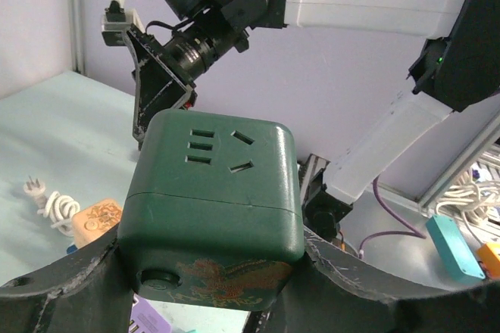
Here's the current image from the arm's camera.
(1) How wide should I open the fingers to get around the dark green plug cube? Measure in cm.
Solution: Roughly 5.5 cm
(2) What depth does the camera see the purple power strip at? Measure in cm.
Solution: Roughly 42.1 cm
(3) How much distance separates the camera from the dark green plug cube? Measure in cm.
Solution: Roughly 9.4 cm
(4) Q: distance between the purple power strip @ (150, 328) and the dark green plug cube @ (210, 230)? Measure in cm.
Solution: Roughly 38.0 cm
